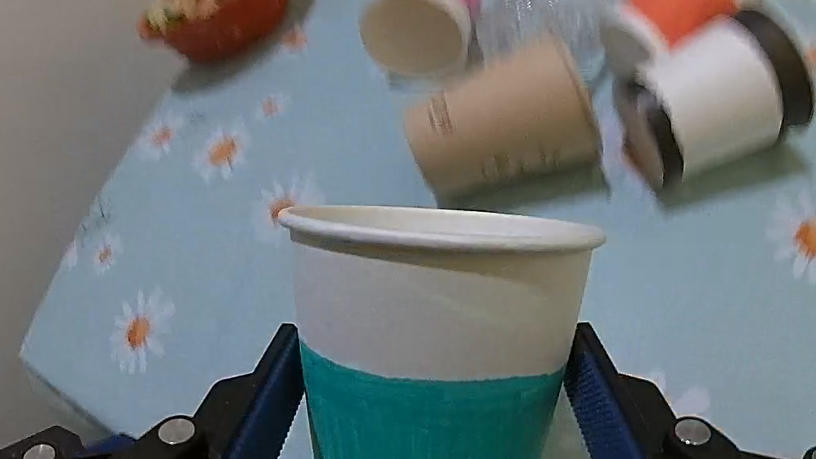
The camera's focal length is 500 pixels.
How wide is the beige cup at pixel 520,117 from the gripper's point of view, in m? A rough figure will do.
0.06
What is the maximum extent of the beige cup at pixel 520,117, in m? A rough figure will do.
0.09
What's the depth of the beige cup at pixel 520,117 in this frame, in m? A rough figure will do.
0.22
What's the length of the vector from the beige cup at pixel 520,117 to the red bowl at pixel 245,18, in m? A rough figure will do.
0.33
